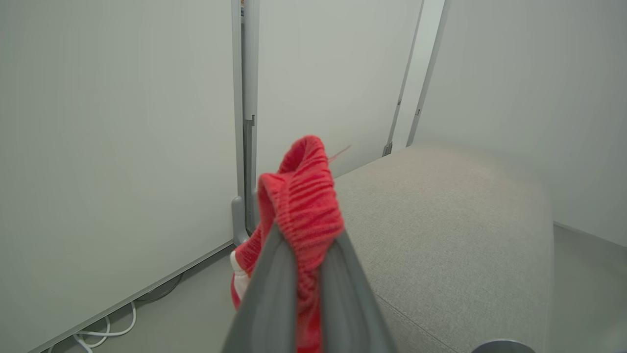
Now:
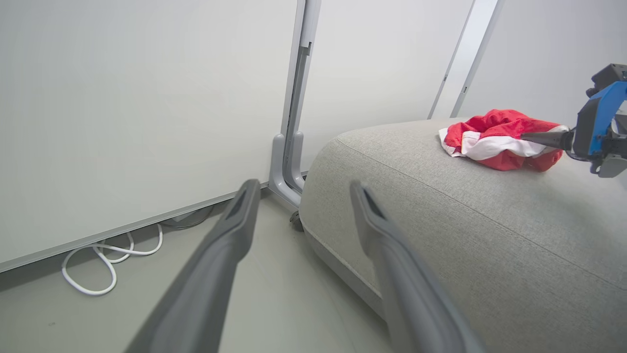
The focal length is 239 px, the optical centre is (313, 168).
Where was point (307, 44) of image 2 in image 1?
[251, 117]
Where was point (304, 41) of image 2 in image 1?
[247, 115]
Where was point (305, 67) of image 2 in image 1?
[253, 136]
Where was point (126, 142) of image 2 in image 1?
[86, 247]
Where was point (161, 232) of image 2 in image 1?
[134, 308]
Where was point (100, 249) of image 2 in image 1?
[80, 336]
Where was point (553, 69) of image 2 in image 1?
[492, 93]
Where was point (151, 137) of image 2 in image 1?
[110, 236]
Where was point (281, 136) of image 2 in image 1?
[239, 198]
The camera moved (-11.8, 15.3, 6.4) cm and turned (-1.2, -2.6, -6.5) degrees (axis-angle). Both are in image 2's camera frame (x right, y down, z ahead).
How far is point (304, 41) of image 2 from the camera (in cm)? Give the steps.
In image 1: (247, 115)
Lens distortion: small
Without the rotation = (247, 115) rotated by (1.2, 2.6, 6.5) degrees = (265, 104)
Parallax in y = 104 - 41 = 63 px
Pixels from centre = 104 - 168 = -64 px
Depth = (focal length * move down - pixels from centre * move ahead) / parallax = (239 * 15.3 - (-64) * 6.4) / 63 = (3656.7 - (-409.6)) / 63 = 4066.3 / 63 = 64.5 cm
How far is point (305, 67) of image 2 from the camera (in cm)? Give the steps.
In image 1: (253, 136)
Lens distortion: small
Without the rotation = (253, 136) rotated by (1.2, 2.6, 6.5) degrees = (268, 125)
Parallax in y = 125 - 67 = 58 px
Pixels from centre = 125 - 168 = -43 px
Depth = (focal length * move down - pixels from centre * move ahead) / parallax = (239 * 15.3 - (-43) * 6.4) / 58 = (3656.7 - (-275.2)) / 58 = 3931.9 / 58 = 67.8 cm
